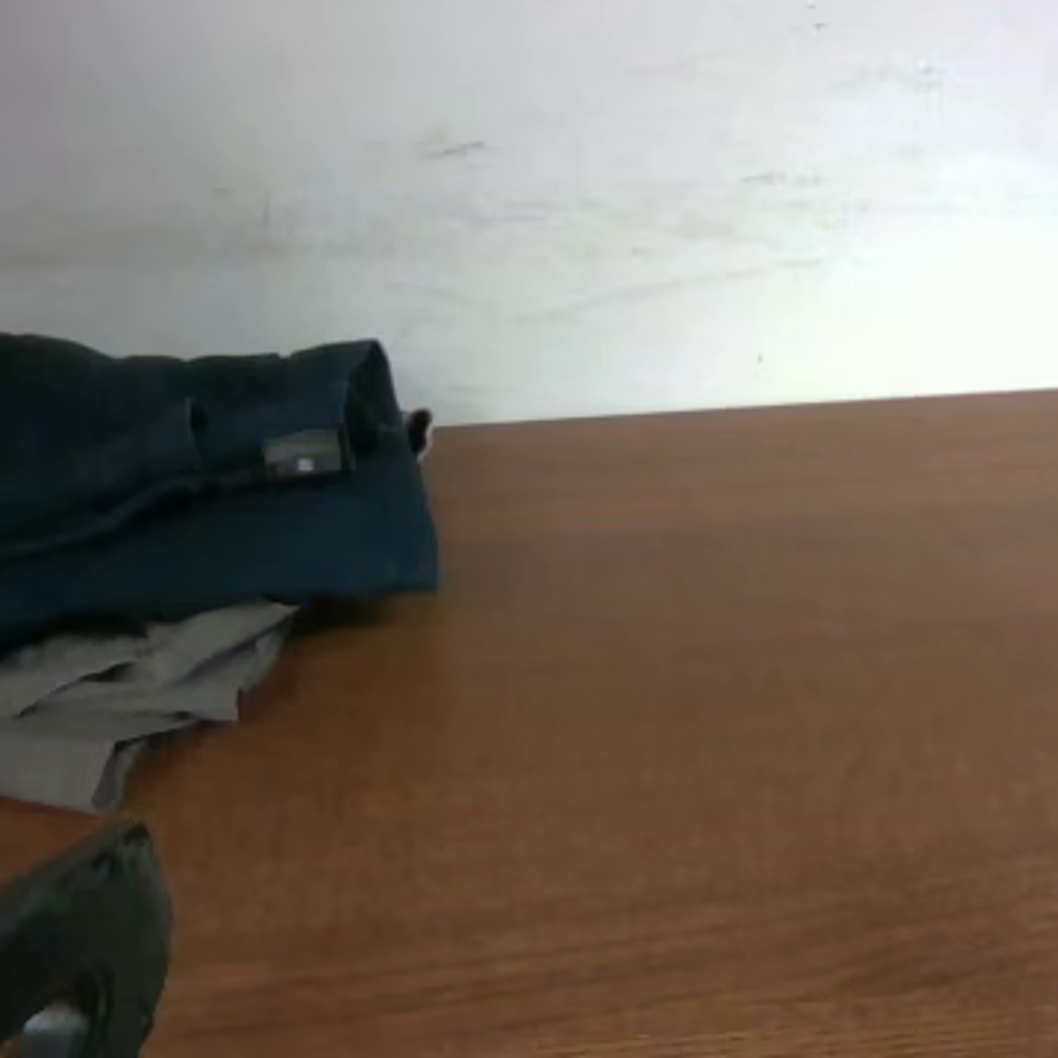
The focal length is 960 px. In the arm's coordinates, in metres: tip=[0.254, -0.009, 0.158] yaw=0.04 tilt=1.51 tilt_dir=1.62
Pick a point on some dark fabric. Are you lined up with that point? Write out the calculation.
Dark fabric: at (66, 486)
Going straight down, the gripper lands: below the image
Gap right in the image ~ -0.225 m
Gap up in the image ~ 0.263 m
Image right, in the arm's axes = (cos(yaw), sin(yaw)) = (cos(0.04), sin(0.04)) = (0.999, 0.040)
Image up, in the arm's axes = (-sin(yaw), cos(yaw)) = (-0.040, 0.999)
Move = gap right * image right + gap up * image up = -0.225 * (0.999, 0.040) + 0.263 * (-0.040, 0.999) = (-0.235, 0.254) m
New position = tip + move = (0.254, -0.009) + (-0.235, 0.254) = (0.019, 0.245) m
Distance to move = sqrt((-0.235)**2 + 0.254**2) = 0.346 m
Lined up (within 0.02 m)? 0.346 >= 0.02, so no
